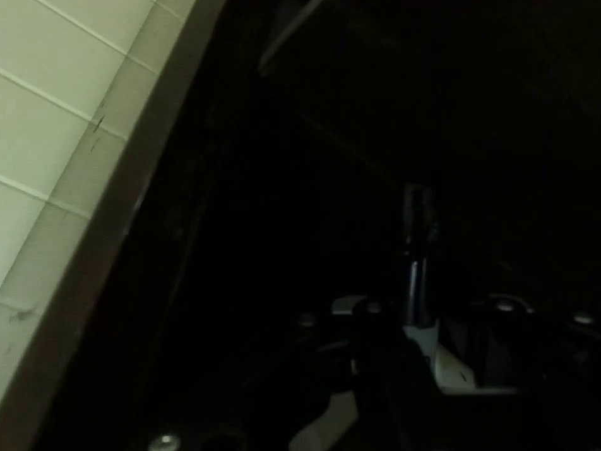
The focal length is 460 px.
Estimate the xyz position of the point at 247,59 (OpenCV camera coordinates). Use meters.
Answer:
(-0.017, -0.054, 0.152)

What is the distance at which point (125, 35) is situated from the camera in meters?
0.46

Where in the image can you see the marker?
(418, 288)

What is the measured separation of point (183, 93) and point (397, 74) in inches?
3.20

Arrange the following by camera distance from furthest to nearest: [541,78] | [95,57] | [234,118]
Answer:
[95,57], [541,78], [234,118]

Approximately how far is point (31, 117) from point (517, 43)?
1.246 feet

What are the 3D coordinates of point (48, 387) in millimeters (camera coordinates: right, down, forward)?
(-44, 29, 85)

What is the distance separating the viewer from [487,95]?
0.560ft

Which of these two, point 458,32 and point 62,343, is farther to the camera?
point 458,32

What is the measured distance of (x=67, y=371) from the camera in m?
0.09

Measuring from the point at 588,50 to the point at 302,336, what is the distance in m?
0.14

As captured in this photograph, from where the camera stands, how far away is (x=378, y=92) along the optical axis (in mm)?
170

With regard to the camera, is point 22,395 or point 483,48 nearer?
point 22,395

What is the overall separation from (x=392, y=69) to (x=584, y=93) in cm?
7.6

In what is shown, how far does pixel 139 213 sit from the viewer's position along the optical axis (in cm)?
10.4

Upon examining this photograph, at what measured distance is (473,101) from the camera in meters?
0.17

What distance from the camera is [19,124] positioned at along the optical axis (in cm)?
39.0

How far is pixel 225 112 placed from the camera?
0.14 metres
